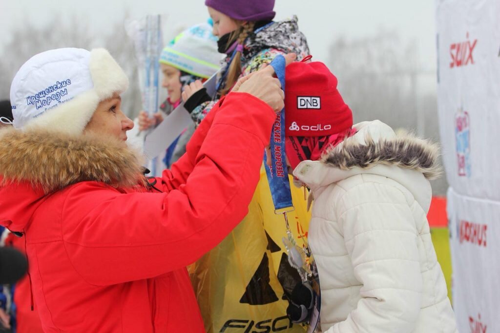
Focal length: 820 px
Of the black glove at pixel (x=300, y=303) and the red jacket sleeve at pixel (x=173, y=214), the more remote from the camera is the black glove.
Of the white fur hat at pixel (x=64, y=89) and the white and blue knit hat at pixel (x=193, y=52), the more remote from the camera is the white and blue knit hat.
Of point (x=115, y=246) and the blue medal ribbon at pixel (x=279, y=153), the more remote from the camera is the blue medal ribbon at pixel (x=279, y=153).
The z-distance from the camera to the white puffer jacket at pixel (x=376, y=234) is 158.4 centimetres.
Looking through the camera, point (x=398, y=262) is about 157.6 centimetres away.
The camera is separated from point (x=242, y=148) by 154.5 centimetres.
